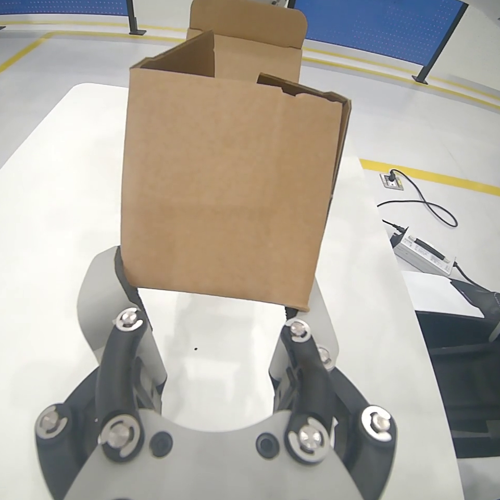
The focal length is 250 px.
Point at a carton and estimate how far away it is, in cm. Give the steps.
Pixel: (226, 193)
Opposite edges: (125, 133), (339, 163)
Size in the image = √((339 − 125)² + (163 − 133)²) = 216 px
True size ≈ 8.0 cm
Depth = focal length × true size / size in the image = 250 × 8.0 / 216 = 9.3 cm
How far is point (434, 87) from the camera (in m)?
2.308
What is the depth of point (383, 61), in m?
2.323
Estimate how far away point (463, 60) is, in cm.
219.0
